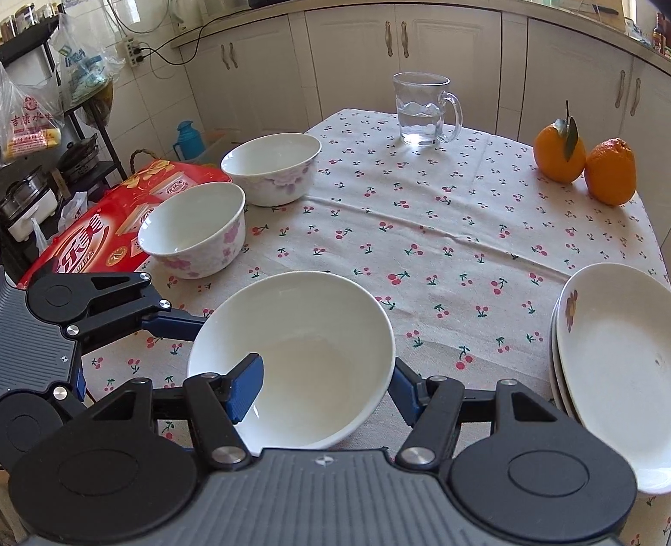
> distance camera the spot at pixel column 594, row 238
I need it in centimeters. A rough figure will do. Digits only.
27
> I wonder if the spot at pixel column 198, row 106 is further away from the camera than the spot at pixel column 167, row 169. (Y/N)
Y
> Camera-to-spot at pixel column 327, row 369 range (centimeters)? A rough figure will do. Digits only.
17
> Estimate the true distance between the spot at pixel column 328, row 230 and the spot at pixel column 198, row 106. I need it in centimeters. A rough figure will do. Digits only.
182
